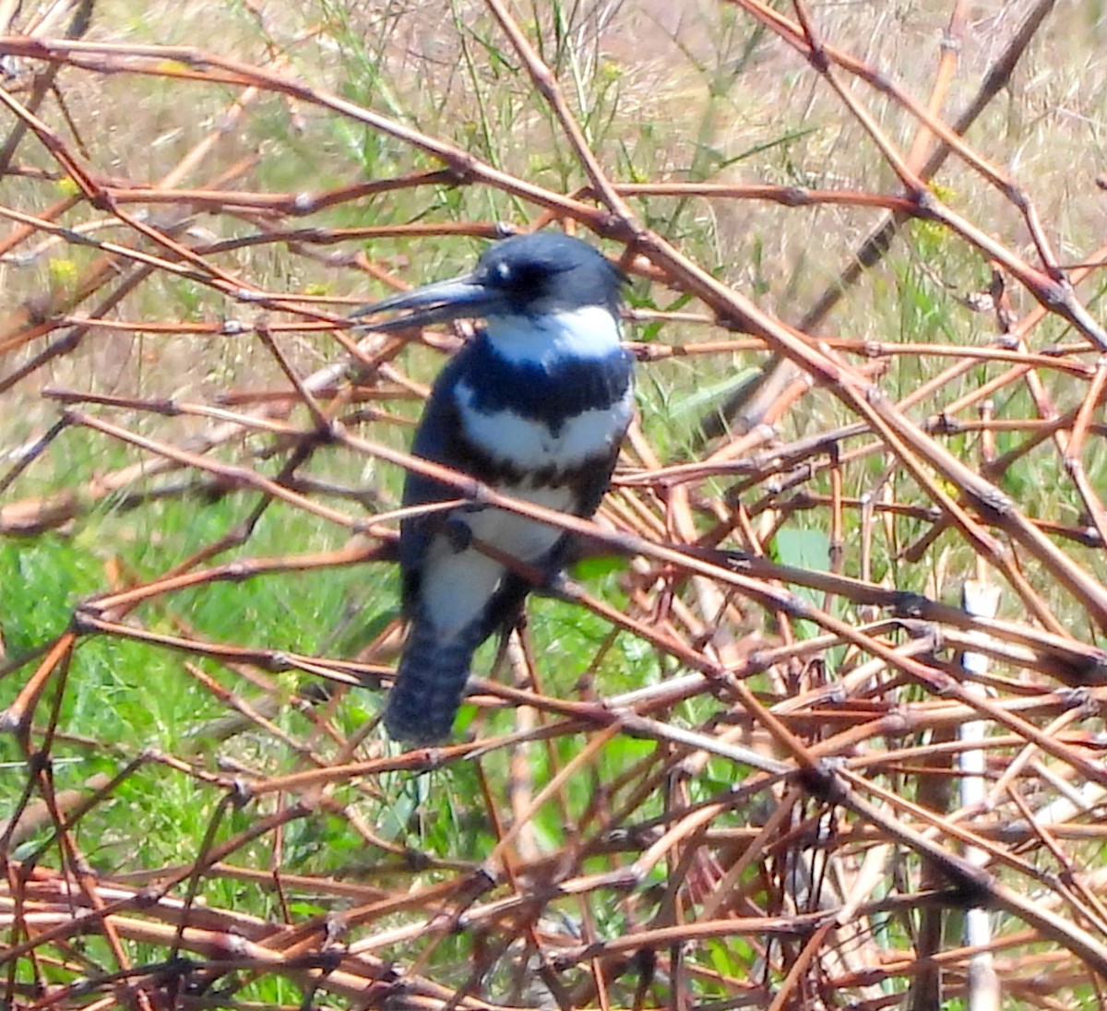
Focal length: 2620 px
The range from the camera to the belted kingfisher at 511,446 is 0.973 meters.
